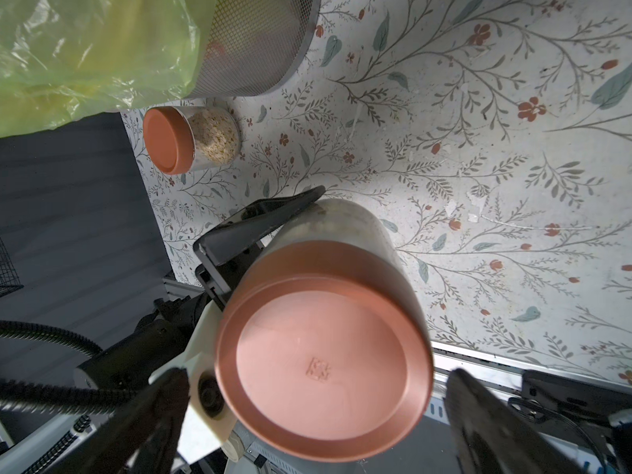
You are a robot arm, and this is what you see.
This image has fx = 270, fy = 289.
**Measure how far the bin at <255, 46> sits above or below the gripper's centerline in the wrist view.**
up by 125mm

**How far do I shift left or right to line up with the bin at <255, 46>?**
left by 65mm

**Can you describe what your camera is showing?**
A jar with a pinkish-orange lid is close to the camera above a floral-patterned surface, with a smaller jar, a mesh container with a yellow-green plastic bag, and part of a robot arm also in view.

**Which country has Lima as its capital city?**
Lima is the capital of Peru.

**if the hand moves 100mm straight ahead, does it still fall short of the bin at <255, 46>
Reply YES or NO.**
YES

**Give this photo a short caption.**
Jars on a floral-patterned surface

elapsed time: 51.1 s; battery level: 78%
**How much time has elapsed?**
The elapsed time is 51.1 s.

